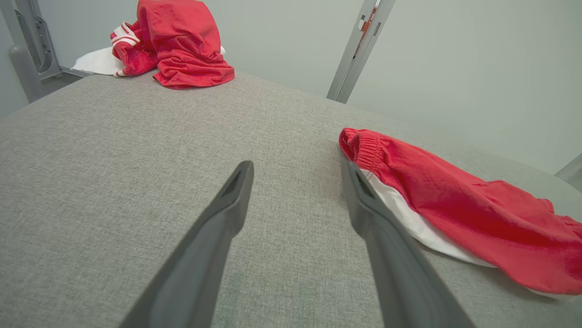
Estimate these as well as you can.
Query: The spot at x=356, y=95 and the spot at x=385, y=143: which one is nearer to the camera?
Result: the spot at x=385, y=143
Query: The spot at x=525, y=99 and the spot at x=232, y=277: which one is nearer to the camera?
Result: the spot at x=232, y=277
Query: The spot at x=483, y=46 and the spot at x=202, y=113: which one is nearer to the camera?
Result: the spot at x=202, y=113
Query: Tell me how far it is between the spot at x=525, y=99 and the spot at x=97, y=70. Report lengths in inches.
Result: Around 43.7 in, point to point.
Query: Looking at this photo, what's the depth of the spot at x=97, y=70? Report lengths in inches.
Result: Close to 12.5 in.
